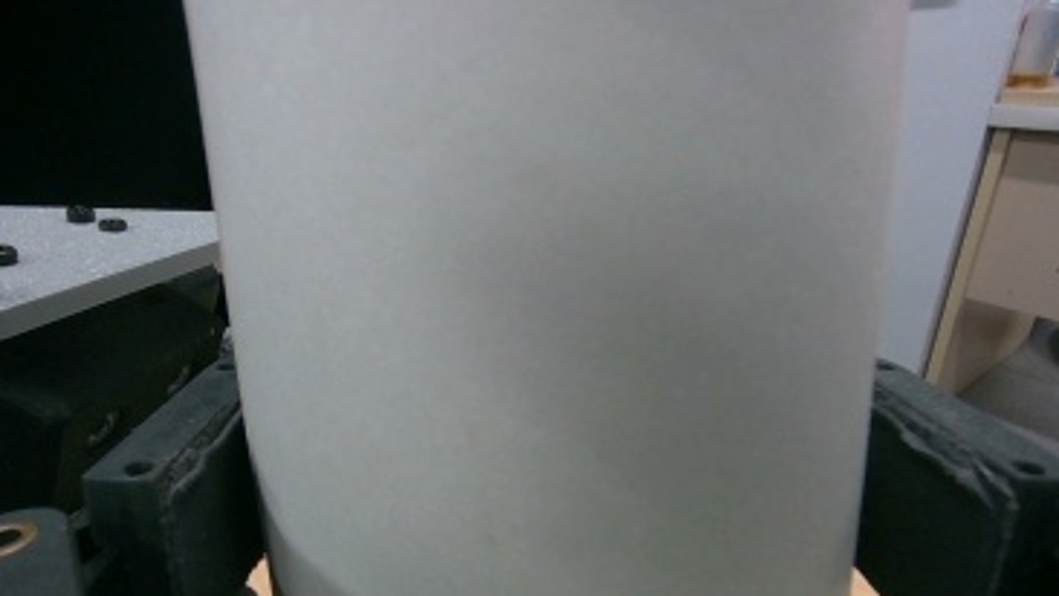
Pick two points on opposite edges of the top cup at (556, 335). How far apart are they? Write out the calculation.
Actual span ~ 6.7 cm
Edge pixels: (235, 335), (875, 335)
Span in the image = 875 - 235 = 640 px
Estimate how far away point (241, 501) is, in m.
0.077
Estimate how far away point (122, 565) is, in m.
0.063
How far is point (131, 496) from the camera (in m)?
0.061
